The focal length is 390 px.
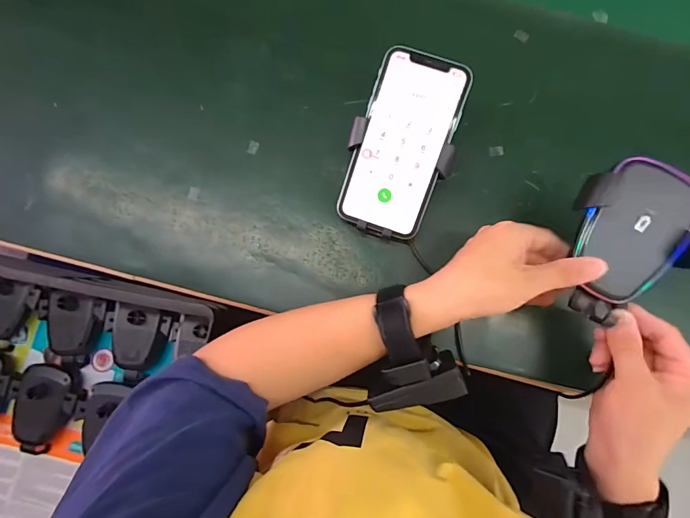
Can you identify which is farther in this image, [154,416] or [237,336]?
[237,336]

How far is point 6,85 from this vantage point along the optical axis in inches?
16.08

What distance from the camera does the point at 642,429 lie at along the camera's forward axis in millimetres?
266

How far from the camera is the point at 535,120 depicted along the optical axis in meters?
0.369

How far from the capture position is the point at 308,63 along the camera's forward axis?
0.379 meters

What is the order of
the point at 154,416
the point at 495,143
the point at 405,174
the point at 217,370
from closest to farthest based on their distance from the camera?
the point at 154,416, the point at 217,370, the point at 405,174, the point at 495,143

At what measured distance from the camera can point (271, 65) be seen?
1.249ft

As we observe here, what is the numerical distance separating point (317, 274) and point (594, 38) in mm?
338

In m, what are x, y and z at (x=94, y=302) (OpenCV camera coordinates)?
(-0.343, 0.060, 0.542)

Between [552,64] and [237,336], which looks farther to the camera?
[552,64]

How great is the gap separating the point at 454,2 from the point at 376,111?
0.157 metres

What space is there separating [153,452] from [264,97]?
0.311 meters

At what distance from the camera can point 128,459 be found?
0.222 meters

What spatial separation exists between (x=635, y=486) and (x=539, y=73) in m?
0.354

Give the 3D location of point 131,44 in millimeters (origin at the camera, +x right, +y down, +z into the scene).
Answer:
(-196, -197, 367)

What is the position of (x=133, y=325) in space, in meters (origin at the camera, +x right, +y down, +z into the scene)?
(-0.282, 0.089, 0.525)

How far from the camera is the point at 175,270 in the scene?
372 mm

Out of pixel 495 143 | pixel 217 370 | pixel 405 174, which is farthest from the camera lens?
pixel 495 143

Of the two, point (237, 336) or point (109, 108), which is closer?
point (237, 336)

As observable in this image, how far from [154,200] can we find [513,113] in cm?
35.2

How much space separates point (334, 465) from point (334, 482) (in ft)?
0.043

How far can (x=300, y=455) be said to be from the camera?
0.249 m

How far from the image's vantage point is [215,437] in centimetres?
24.1
